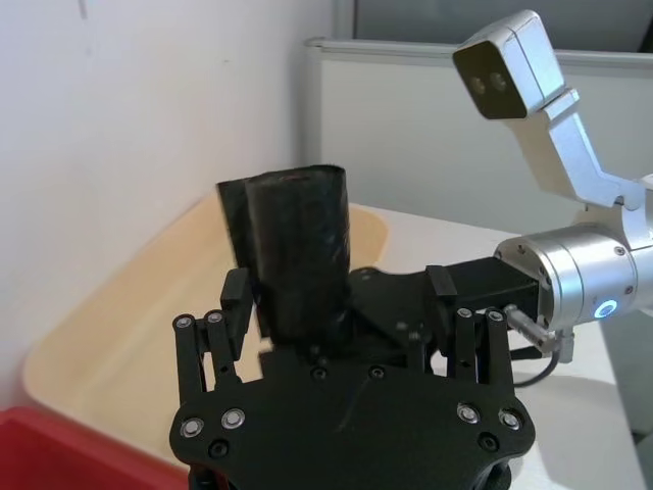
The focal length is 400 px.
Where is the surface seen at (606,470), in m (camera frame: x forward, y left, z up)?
(0.390, -0.276, -0.219)

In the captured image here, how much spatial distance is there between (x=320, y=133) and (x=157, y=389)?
50.2 centimetres

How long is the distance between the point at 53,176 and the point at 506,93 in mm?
341

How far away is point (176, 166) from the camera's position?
474mm

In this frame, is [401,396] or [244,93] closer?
[401,396]

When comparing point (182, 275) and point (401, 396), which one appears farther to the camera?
point (182, 275)

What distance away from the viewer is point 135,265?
0.441 meters

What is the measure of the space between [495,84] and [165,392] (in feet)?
1.320

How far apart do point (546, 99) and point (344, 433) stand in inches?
6.62

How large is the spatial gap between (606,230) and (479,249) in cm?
47.5

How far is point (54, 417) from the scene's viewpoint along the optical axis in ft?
0.957

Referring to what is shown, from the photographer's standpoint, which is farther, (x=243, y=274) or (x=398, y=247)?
(x=398, y=247)

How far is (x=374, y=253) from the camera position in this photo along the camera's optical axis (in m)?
0.548

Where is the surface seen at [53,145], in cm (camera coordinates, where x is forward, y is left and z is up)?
(32.3, 22.1, 8.2)

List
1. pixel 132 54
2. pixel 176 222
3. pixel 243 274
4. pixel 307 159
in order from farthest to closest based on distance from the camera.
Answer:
1. pixel 307 159
2. pixel 176 222
3. pixel 132 54
4. pixel 243 274

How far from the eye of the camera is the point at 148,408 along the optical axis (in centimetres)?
39.5

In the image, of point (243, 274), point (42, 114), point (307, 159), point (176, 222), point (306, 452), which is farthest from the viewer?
point (307, 159)

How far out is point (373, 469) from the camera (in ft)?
0.297

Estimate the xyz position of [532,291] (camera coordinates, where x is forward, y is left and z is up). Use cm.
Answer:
(21.0, -10.8, -2.4)

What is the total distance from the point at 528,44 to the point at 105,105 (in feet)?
1.130

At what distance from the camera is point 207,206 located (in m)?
0.548

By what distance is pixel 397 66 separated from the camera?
63.4 cm

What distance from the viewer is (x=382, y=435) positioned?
9.7cm
